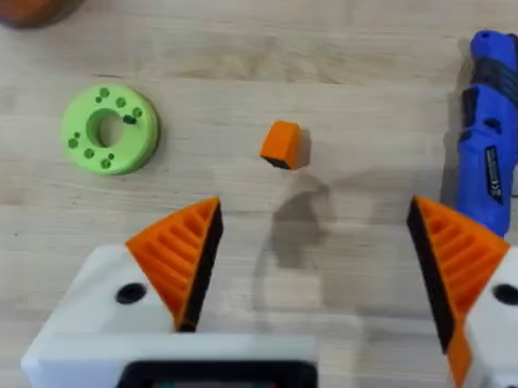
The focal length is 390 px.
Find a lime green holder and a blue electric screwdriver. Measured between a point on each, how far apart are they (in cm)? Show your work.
Lime green holder: at (109, 98), depth ~ 37.9 cm
Blue electric screwdriver: at (493, 95), depth ~ 35.0 cm
Gap in the image plane ~ 35.6 cm
Depth gap = 37.9 - 35.0 = 2.9 cm
Straight-line distance = sqrt(gap in the image plane**2 + depth gap**2) = sqrt(35.6**2 + 2.9**2) = 35.7 cm
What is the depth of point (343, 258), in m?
0.385
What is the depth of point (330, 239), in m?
0.386
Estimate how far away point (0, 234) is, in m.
0.399
